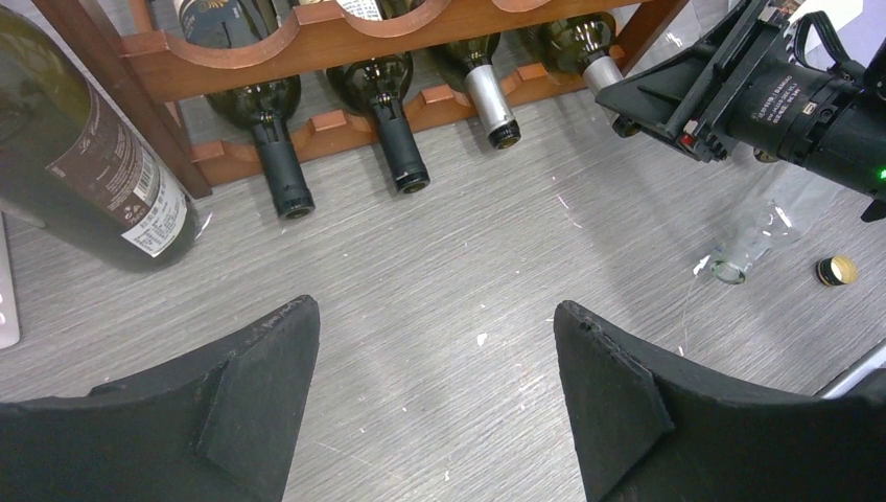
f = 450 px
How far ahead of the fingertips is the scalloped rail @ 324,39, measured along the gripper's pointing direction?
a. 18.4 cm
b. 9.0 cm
a. 18.4 cm
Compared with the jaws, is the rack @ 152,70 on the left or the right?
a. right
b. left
b. left
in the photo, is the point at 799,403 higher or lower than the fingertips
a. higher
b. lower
b. lower
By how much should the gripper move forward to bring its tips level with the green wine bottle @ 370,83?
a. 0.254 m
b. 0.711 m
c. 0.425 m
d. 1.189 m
a. 0.254 m
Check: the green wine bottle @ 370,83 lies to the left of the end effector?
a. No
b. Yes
b. Yes
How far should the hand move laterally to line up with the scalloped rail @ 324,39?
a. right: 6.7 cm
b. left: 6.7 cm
b. left: 6.7 cm
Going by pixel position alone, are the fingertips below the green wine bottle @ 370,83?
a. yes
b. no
a. yes
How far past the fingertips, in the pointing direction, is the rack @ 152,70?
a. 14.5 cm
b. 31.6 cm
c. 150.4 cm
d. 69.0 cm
a. 14.5 cm
